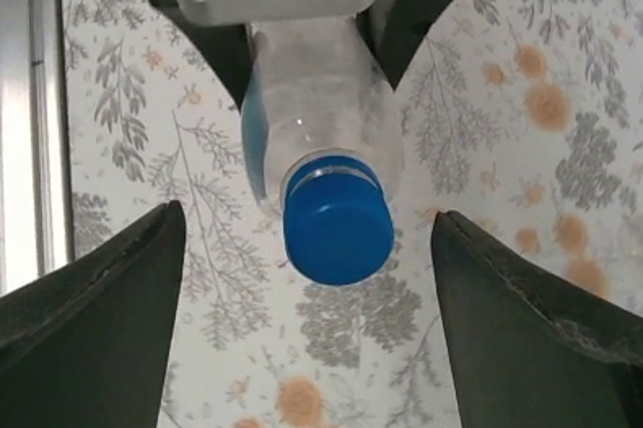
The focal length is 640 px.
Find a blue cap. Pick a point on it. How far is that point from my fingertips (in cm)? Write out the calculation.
Where the fingertips would meet: at (308, 223), depth ~ 14.9 cm
Blue cap: at (337, 227), depth ~ 17.1 cm
Ahead = object depth - fingertip depth = 17.1 - 14.9 = 2.2 cm
Right of the fingertips ~ 0.8 cm
Down from the fingertips ~ 0.4 cm
Distance = sqrt(ahead**2 + right**2 + down**2) = sqrt(2.2**2 + 0.8**2 + 0.4**2) = 2.4 cm
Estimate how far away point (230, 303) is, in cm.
43.5
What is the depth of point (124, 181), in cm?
44.4
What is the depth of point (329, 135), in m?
0.20
